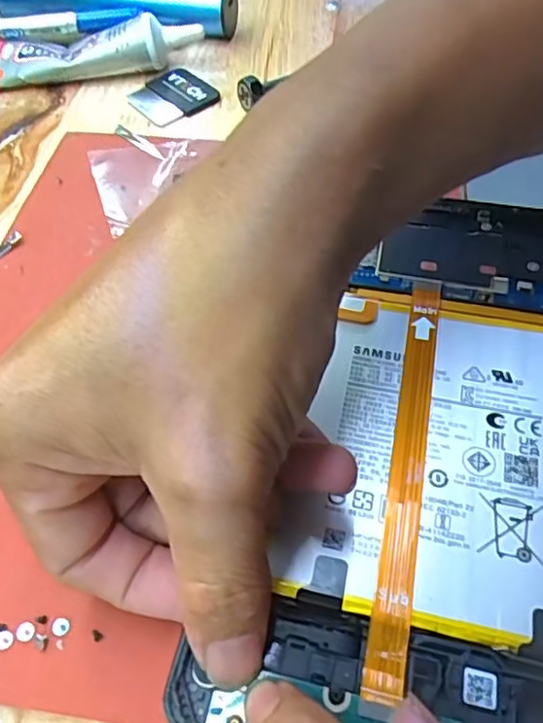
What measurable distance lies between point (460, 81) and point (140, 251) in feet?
0.28

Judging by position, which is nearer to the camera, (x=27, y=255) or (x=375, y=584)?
(x=375, y=584)

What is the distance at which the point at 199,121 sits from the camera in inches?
12.55

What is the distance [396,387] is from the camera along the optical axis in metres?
0.21

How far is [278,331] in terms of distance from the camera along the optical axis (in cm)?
12.3

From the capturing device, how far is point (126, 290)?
126 mm

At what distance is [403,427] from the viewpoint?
19.7 cm

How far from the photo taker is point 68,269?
0.807 ft

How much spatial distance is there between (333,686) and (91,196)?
0.721 feet

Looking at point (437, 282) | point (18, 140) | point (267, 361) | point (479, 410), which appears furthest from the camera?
point (18, 140)

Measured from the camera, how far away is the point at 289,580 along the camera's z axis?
0.17 m

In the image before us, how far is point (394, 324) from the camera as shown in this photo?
22.2 centimetres

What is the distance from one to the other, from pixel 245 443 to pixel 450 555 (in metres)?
0.08

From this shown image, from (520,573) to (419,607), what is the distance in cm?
3.0

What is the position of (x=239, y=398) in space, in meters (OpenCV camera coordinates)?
(-0.006, 0.007, 0.122)

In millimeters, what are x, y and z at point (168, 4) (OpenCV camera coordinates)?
(-62, -215, 360)

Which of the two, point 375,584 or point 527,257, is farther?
point 527,257

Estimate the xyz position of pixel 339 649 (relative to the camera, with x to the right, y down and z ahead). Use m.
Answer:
(0.018, 0.075, 0.160)

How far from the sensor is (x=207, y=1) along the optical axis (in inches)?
13.95

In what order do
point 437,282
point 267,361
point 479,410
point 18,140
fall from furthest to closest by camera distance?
1. point 18,140
2. point 437,282
3. point 479,410
4. point 267,361

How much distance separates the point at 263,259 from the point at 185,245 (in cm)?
1.6

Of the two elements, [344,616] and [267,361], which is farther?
[344,616]

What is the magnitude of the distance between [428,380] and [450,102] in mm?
94
